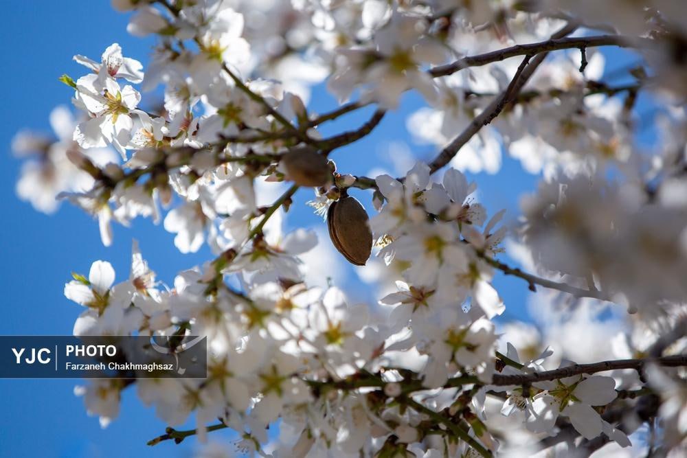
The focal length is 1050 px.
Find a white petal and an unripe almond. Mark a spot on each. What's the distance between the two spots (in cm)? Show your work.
White petal: pixel (596, 391), depth ≈ 47.7 cm
Unripe almond: pixel (350, 229), depth ≈ 50.4 cm
Offset in the image plane ≈ 13.4 cm
Depth offset = 50.4 − 47.7 = 2.7 cm
Total distance = √(offset in the image plane² + depth offset²) = √(13.4² + 2.7²) = 13.7 cm
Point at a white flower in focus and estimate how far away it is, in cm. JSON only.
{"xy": [572, 404], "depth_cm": 48.2}
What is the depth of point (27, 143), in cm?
55.8
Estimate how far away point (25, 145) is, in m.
0.56
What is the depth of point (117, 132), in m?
0.52
